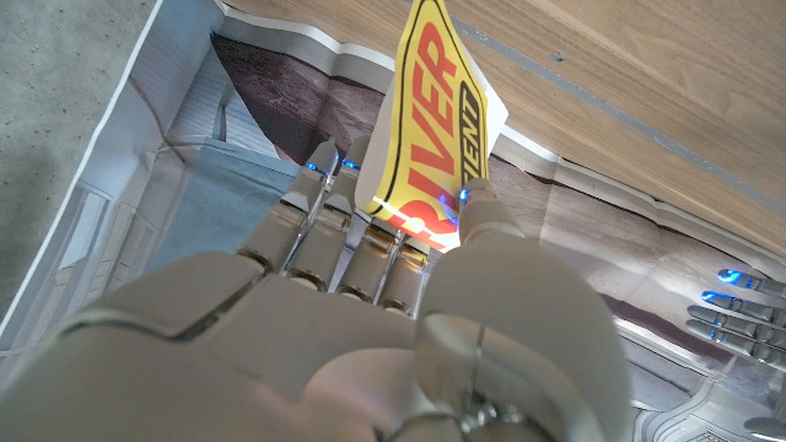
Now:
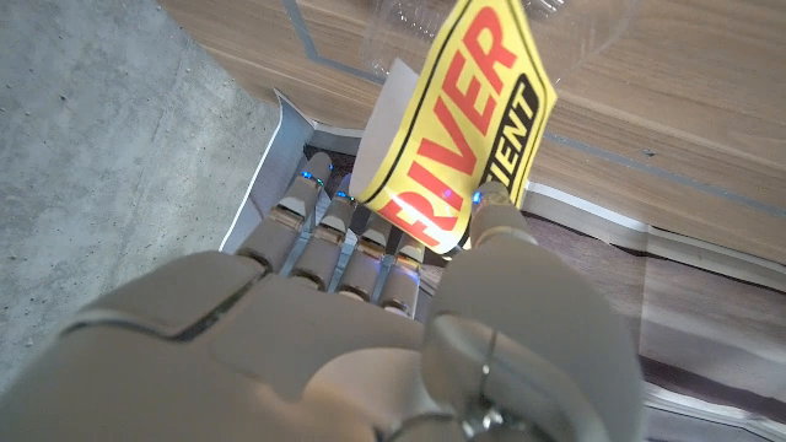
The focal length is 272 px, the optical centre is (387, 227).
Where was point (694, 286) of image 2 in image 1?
[585, 211]
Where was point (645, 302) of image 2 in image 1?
[545, 224]
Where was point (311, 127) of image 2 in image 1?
[220, 10]
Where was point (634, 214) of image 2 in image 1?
[547, 143]
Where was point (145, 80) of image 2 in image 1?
out of view
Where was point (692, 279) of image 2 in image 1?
[584, 205]
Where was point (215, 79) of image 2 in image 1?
out of view
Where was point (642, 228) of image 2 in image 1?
[553, 159]
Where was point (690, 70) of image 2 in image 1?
out of view
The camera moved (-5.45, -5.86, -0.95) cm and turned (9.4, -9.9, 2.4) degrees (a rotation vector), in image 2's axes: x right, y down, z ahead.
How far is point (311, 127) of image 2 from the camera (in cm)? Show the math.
Match in image 1: (220, 10)
Lens distortion: small, but non-square pixels can throw off triangulation
Depth by eye ≈ 60.7 cm
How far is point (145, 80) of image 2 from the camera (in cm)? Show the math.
Match in image 1: out of view, so can't triangulate
Depth by eye ≈ 38.8 cm
